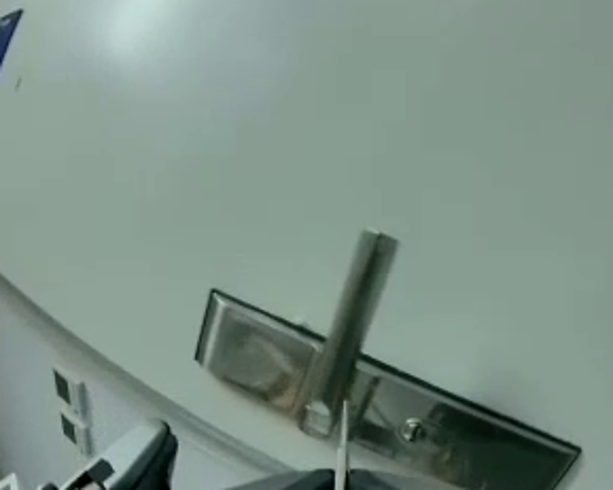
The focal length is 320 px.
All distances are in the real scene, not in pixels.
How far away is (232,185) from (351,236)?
0.108 m

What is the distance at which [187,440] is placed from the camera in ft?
1.249

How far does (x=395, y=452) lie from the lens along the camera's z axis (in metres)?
0.206

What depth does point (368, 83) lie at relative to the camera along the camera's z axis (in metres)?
0.231

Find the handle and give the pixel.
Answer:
(353, 312)

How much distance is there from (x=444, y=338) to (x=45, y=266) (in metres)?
0.469

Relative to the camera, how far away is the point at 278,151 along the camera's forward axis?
0.832 ft

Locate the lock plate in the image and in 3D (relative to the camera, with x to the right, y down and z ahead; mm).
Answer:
(465, 429), at (117, 133, 191)

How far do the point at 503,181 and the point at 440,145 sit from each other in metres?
0.050

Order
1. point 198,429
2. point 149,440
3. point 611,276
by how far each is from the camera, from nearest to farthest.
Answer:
point 611,276 < point 149,440 < point 198,429

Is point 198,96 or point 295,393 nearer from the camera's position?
point 295,393

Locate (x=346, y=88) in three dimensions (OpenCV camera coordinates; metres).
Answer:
(0.028, -0.118, 0.236)

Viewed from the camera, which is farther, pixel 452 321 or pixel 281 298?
pixel 281 298

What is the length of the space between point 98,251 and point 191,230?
0.135 meters

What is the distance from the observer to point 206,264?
0.897ft

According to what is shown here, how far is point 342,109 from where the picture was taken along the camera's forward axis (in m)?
0.237

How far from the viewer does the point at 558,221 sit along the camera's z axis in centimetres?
18.3

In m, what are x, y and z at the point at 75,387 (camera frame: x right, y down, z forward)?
(-0.417, 0.227, 0.469)

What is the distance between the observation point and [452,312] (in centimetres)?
20.5
